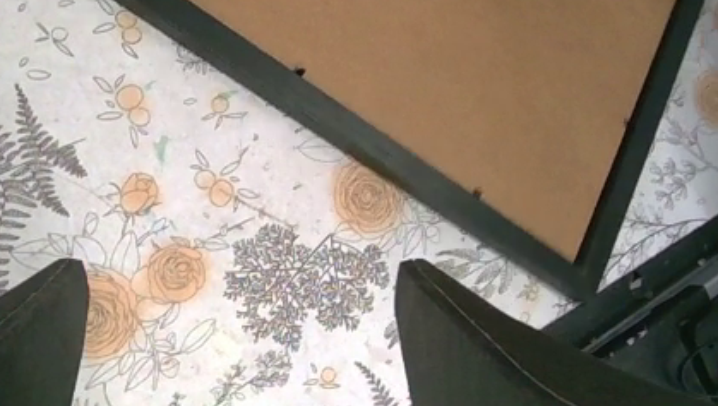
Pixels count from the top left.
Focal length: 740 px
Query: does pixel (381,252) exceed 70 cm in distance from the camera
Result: no
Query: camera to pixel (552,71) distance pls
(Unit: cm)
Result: 42.6 cm
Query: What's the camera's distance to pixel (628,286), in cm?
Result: 45.5 cm
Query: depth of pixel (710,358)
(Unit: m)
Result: 0.464 m
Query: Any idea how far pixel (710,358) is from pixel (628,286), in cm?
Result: 6.4 cm
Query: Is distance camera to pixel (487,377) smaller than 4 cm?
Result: no
